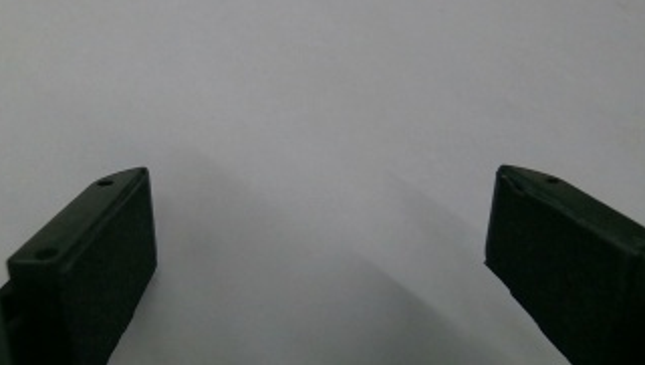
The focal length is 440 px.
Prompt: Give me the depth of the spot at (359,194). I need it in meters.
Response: 0.137 m.

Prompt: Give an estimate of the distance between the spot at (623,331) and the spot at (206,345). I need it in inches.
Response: 3.1 in.

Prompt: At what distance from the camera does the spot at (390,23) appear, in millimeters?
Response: 187 mm.

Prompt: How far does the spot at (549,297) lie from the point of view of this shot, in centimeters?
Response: 8.3 cm.

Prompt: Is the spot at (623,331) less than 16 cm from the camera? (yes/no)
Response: Yes.

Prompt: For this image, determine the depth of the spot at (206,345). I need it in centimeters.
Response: 10.1 cm.

